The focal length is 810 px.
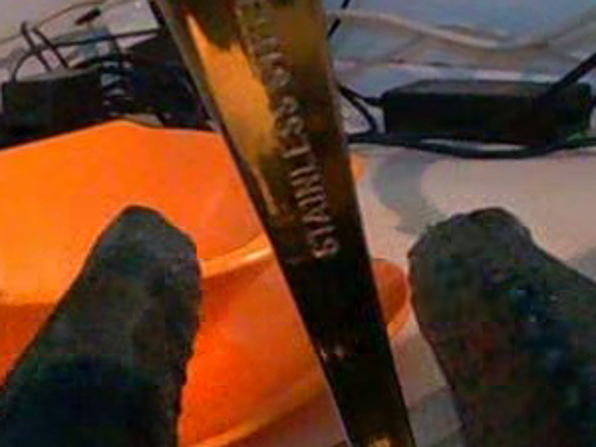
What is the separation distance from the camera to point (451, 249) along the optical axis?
0.338 ft

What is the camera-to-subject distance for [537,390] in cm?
7.3

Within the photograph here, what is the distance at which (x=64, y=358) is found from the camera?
0.071 meters

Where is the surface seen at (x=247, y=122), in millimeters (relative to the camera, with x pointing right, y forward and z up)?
(-5, 75, 10)

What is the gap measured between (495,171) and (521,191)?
0.039m

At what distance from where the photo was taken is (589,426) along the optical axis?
0.067m

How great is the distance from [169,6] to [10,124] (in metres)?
0.504

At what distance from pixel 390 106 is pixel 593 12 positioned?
145mm

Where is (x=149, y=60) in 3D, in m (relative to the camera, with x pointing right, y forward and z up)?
(-0.126, 0.659, 0.138)

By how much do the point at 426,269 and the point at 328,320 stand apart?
2.3 centimetres

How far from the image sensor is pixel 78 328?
0.076 m

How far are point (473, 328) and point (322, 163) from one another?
0.99 inches

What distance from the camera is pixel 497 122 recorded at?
1.659ft

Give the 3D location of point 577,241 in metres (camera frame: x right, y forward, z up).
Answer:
(0.121, 0.360, -0.007)

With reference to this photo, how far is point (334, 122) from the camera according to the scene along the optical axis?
0.255ft

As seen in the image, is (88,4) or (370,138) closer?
(370,138)

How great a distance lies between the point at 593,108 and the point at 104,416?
1.568ft

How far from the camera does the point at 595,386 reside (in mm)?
69

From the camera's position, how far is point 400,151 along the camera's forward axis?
515 millimetres
